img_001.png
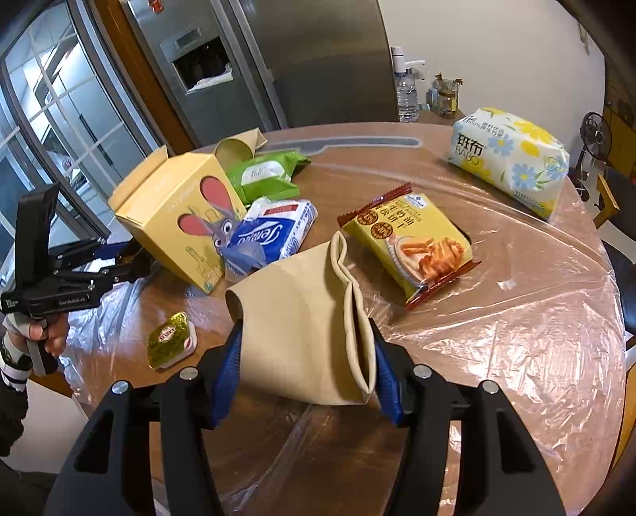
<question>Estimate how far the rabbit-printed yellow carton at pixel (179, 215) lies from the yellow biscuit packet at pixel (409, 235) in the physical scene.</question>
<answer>Approximately 0.147 meters</answer>
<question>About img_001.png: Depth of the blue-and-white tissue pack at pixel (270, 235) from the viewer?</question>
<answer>Approximately 0.167 meters</answer>
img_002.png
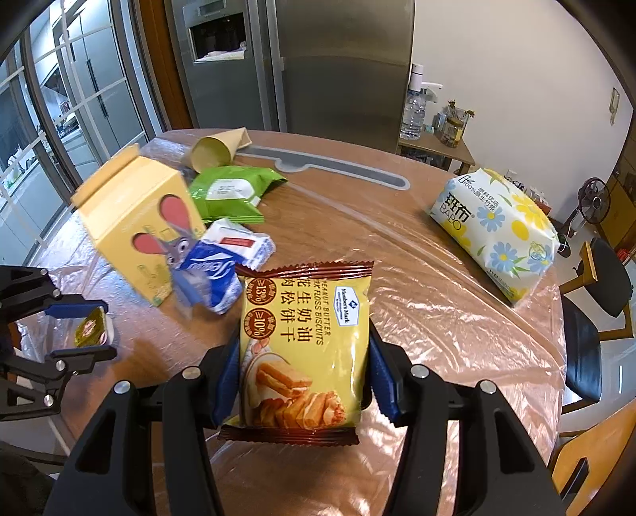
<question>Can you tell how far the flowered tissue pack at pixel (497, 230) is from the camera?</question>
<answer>Approximately 0.155 meters</answer>
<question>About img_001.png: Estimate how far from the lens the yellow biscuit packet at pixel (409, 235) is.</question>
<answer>Approximately 0.137 meters</answer>
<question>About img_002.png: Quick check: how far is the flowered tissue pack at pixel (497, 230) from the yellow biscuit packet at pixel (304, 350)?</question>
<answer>Approximately 0.181 meters</answer>
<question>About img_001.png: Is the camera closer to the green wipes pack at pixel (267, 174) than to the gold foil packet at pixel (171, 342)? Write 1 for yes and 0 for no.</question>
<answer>0</answer>
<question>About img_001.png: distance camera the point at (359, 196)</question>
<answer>Approximately 0.207 meters</answer>
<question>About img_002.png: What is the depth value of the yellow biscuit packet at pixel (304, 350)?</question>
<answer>Approximately 0.093 meters</answer>
